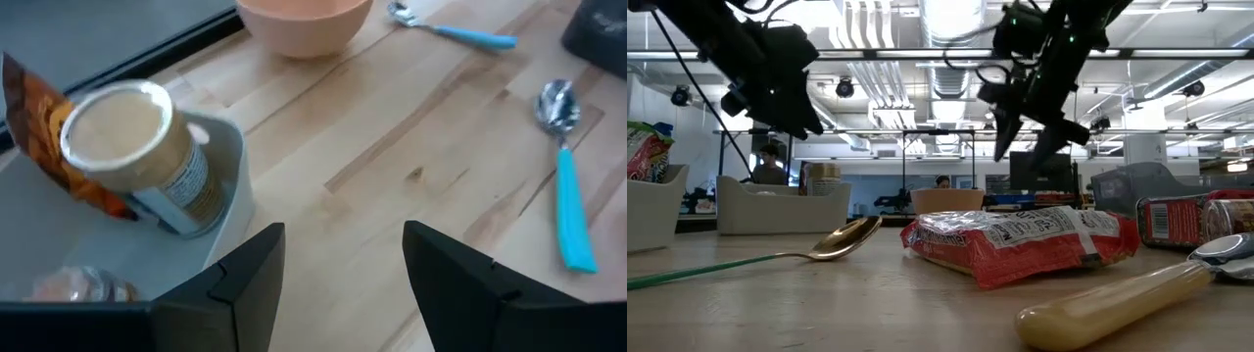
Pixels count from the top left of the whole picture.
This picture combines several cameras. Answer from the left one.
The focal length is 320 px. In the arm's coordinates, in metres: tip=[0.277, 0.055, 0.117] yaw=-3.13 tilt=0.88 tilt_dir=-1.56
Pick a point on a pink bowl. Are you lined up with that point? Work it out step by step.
Pink bowl: pixel (305, 22)
Spot straight below the gripper: (331, 301)
Error right in the picture ≈ -0.019 m
Error up in the picture ≈ 0.220 m
Picture right, in the arm's axes = (cos(yaw), sin(yaw)) = (cos(-3.13), sin(-3.13)) = (-1.000, -0.012)
Picture up, in the arm's axes = (-sin(yaw), cos(yaw)) = (0.012, -1.000)
Move = error right × picture right + error up × picture up = -0.019 × (-1.000, -0.012) + 0.220 × (0.012, -1.000) = (0.022, -0.220) m
New position = tip + move = (0.277, 0.055) + (0.022, -0.220) = (0.299, -0.165) m
Length of the move = √(0.022² + (-0.220)²) = 0.221 m
Lined up (within 0.02 m)? 0.221 ≥ 0.02, so no
